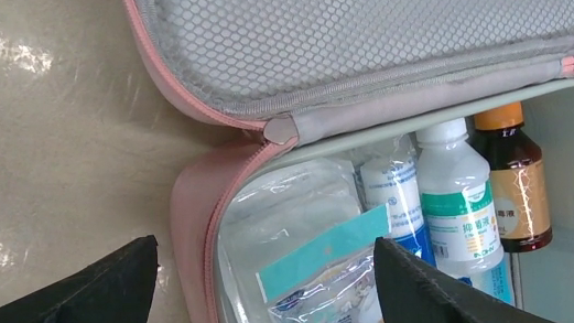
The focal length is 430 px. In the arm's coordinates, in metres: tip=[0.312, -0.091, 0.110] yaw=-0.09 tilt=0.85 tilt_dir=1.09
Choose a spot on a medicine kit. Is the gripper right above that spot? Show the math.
Medicine kit: at (328, 32)
Where the gripper would land: (201, 206)
Gap right in the picture ≈ 0.037 m
Gap up in the picture ≈ 0.081 m
Picture right, in the arm's axes = (cos(yaw), sin(yaw)) = (cos(-0.09), sin(-0.09)) = (0.996, -0.090)
Picture up, in the arm's axes = (-sin(yaw), cos(yaw)) = (0.090, 0.996)
Move = gap right · picture right + gap up · picture up = 0.037 · (0.996, -0.090) + 0.081 · (0.090, 0.996) = (0.044, 0.077) m
Target = tip + move = (0.312, -0.091) + (0.044, 0.077) = (0.356, -0.014) m
Length of the move = √(0.044² + 0.077²) = 0.089 m
Lined up (within 0.02 m)? 0.089 ≥ 0.02, so no
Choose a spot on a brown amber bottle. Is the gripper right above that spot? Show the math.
Brown amber bottle: at (515, 157)
Where the gripper would land: (201, 206)
Gap right in the picture ≈ 0.187 m
Gap up in the picture ≈ 0.027 m
Picture right, in the arm's axes = (cos(yaw), sin(yaw)) = (cos(-0.09), sin(-0.09)) = (0.996, -0.090)
Picture up, in the arm's axes = (-sin(yaw), cos(yaw)) = (0.090, 0.996)
Move = gap right · picture right + gap up · picture up = 0.187 · (0.996, -0.090) + 0.027 · (0.090, 0.996) = (0.189, 0.010) m
Target = tip + move = (0.312, -0.091) + (0.189, 0.010) = (0.501, -0.081) m
Length of the move = √(0.189² + 0.010²) = 0.189 m
Lined up (within 0.02 m)? 0.189 ≥ 0.02, so no
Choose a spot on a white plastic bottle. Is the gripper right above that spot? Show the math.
White plastic bottle: at (453, 173)
Where the gripper would land: (201, 206)
Gap right in the picture ≈ 0.136 m
Gap up in the picture ≈ 0.018 m
Picture right, in the arm's axes = (cos(yaw), sin(yaw)) = (cos(-0.09), sin(-0.09)) = (0.996, -0.090)
Picture up, in the arm's axes = (-sin(yaw), cos(yaw)) = (0.090, 0.996)
Move = gap right · picture right + gap up · picture up = 0.136 · (0.996, -0.090) + 0.018 · (0.090, 0.996) = (0.137, 0.006) m
Target = tip + move = (0.312, -0.091) + (0.137, 0.006) = (0.449, -0.085) m
Length of the move = √(0.137² + 0.006²) = 0.137 m
Lined up (within 0.02 m)? 0.137 ≥ 0.02, so no
